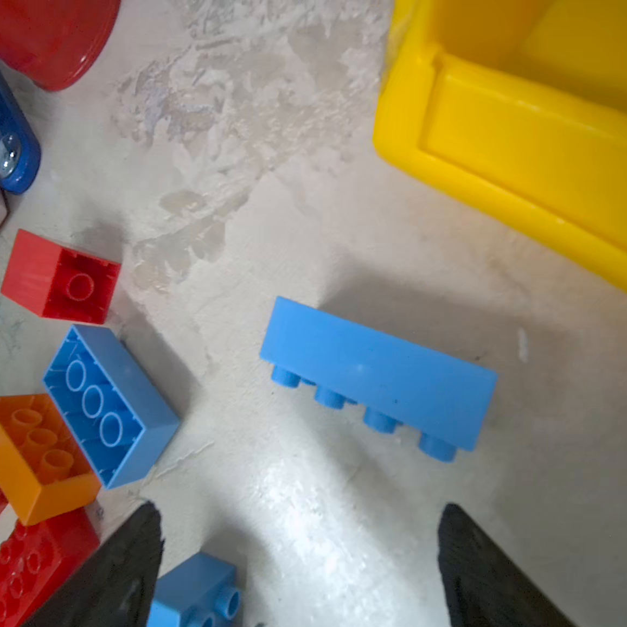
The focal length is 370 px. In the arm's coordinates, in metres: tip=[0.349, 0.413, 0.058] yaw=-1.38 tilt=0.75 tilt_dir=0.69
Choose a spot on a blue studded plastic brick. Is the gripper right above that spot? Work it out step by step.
Blue studded plastic brick: at (415, 387)
Where the gripper would land: (348, 492)
Offset right in the picture ≈ 0.029 m
Offset up in the picture ≈ 0.034 m
Picture right, in the arm's axes = (cos(yaw), sin(yaw)) = (cos(-1.38), sin(-1.38)) = (0.190, -0.982)
Picture up, in the arm's axes = (-sin(yaw), cos(yaw)) = (0.982, 0.190)
Move = offset right × picture right + offset up × picture up = 0.029 × (0.190, -0.982) + 0.034 × (0.982, 0.190) = (0.039, -0.022) m
New position = tip + move = (0.349, 0.413) + (0.039, -0.022) = (0.388, 0.391) m
Distance to move = √(0.039² + (-0.022)²) = 0.045 m
Lined up (within 0.02 m)? 0.045 ≥ 0.02, so no
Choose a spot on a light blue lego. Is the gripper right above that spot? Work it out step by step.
Light blue lego: at (194, 606)
Where the gripper would land: (348, 492)
Offset right in the picture ≈ -0.047 m
Offset up in the picture ≈ -0.035 m
Picture right, in the arm's axes = (cos(yaw), sin(yaw)) = (cos(-1.38), sin(-1.38)) = (0.190, -0.982)
Picture up, in the arm's axes = (-sin(yaw), cos(yaw)) = (0.982, 0.190)
Move = offset right × picture right + offset up × picture up = -0.047 × (0.190, -0.982) + (-0.035) × (0.982, 0.190) = (-0.043, 0.040) m
New position = tip + move = (0.349, 0.413) + (-0.043, 0.040) = (0.306, 0.453) m
Distance to move = √((-0.043)² + 0.040²) = 0.059 m
Lined up (within 0.02 m)? 0.059 ≥ 0.02, so no
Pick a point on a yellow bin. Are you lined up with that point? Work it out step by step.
Yellow bin: at (625, 125)
Where the gripper would land: (348, 492)
Offset right in the picture ≈ 0.074 m
Offset up in the picture ≈ 0.082 m
Picture right, in the arm's axes = (cos(yaw), sin(yaw)) = (cos(-1.38), sin(-1.38)) = (0.190, -0.982)
Picture up, in the arm's axes = (-sin(yaw), cos(yaw)) = (0.982, 0.190)
Move = offset right × picture right + offset up × picture up = 0.074 × (0.190, -0.982) + 0.082 × (0.982, 0.190) = (0.095, -0.057) m
New position = tip + move = (0.349, 0.413) + (0.095, -0.057) = (0.444, 0.356) m
Distance to move = √(0.095² + (-0.057)²) = 0.111 m
Lined up (within 0.02 m)? 0.111 ≥ 0.02, so no
